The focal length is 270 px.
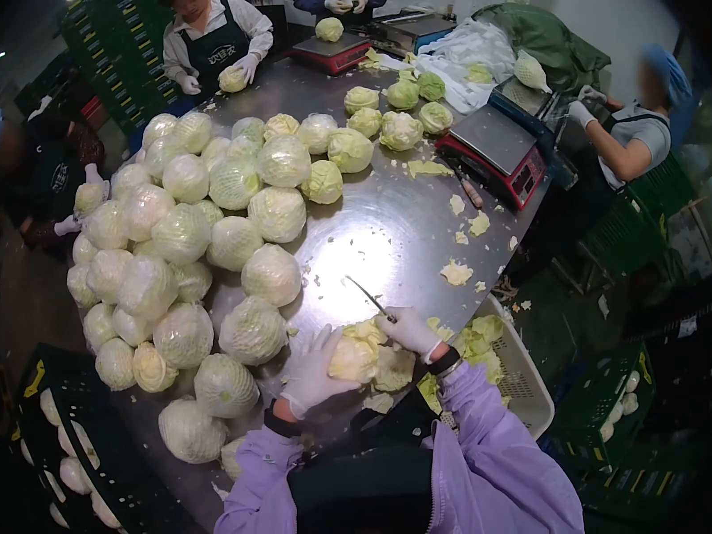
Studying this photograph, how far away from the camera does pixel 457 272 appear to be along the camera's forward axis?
62.8 centimetres

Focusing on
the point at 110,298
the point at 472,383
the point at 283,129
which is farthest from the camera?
the point at 283,129

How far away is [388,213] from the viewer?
0.69 metres

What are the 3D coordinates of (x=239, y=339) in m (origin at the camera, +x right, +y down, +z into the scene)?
(-0.211, 0.134, 0.454)

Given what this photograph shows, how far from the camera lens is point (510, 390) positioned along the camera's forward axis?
0.91 meters

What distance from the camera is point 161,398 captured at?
51.4 centimetres

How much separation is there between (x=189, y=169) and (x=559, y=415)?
1.90 meters

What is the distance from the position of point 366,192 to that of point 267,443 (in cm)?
61.9

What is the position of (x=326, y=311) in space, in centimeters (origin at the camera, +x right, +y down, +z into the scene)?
(-6.5, 9.9, 60.0)

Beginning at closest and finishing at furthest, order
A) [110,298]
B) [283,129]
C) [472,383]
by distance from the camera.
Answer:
1. [472,383]
2. [110,298]
3. [283,129]

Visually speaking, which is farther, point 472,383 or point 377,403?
point 377,403

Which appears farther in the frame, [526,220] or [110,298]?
[526,220]

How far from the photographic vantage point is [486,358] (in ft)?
2.92

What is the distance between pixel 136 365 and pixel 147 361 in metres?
0.04

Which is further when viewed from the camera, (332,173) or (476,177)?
(476,177)

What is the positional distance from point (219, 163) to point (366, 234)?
409mm

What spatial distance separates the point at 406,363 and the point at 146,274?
53.5 cm

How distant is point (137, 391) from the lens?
494 millimetres

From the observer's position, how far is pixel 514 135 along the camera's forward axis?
71.1 centimetres

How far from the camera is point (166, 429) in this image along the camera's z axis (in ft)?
1.21

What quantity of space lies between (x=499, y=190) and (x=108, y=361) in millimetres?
1133

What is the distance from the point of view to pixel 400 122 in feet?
2.25

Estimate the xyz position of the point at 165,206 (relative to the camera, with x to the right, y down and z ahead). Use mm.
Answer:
(-423, -135, 492)
